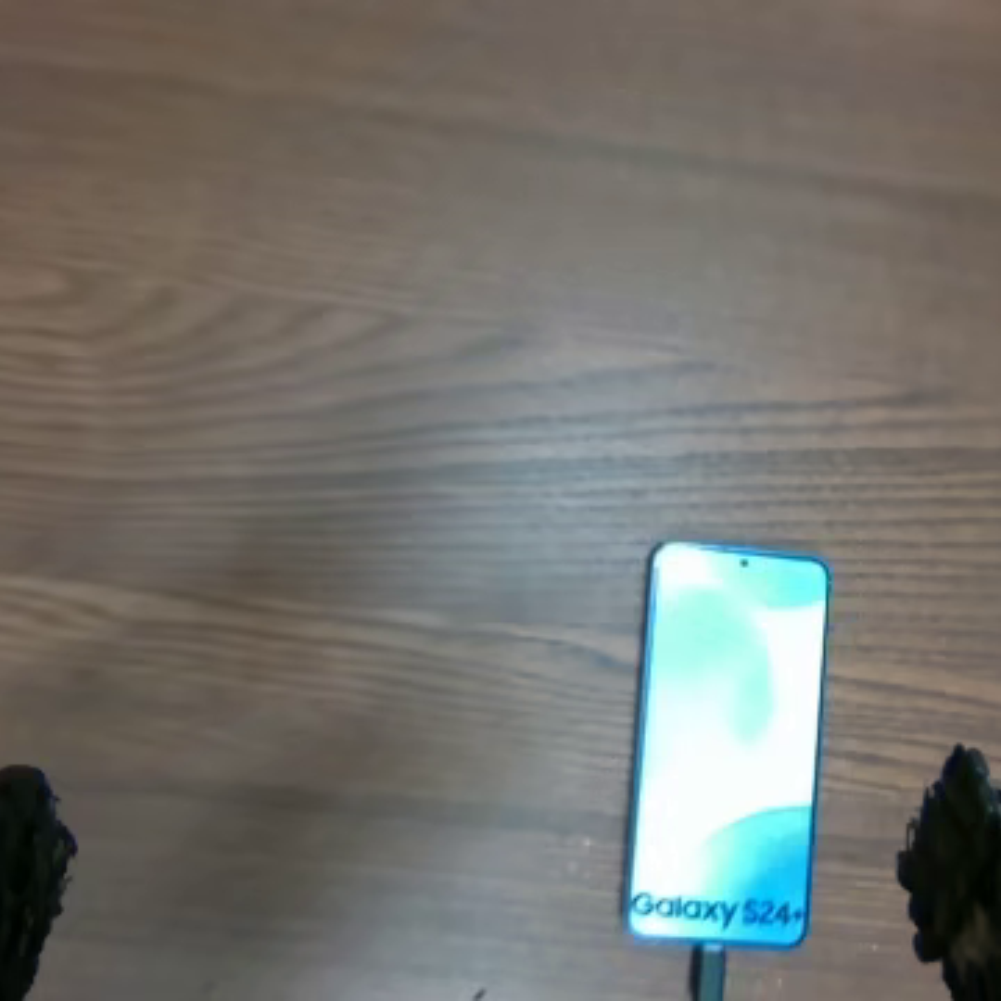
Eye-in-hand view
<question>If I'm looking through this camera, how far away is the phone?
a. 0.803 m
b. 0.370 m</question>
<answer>b</answer>
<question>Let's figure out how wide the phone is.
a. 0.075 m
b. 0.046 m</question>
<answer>a</answer>
